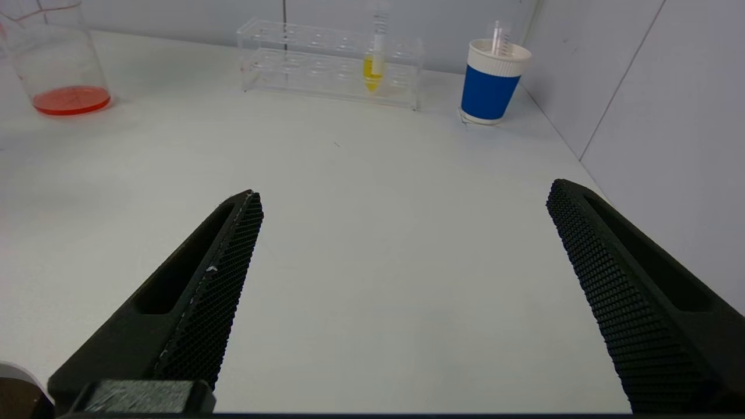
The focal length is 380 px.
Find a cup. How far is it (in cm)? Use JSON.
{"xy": [495, 71], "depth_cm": 45.6}
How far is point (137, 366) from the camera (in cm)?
6.6
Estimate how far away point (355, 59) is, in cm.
63.8
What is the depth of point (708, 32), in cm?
29.9
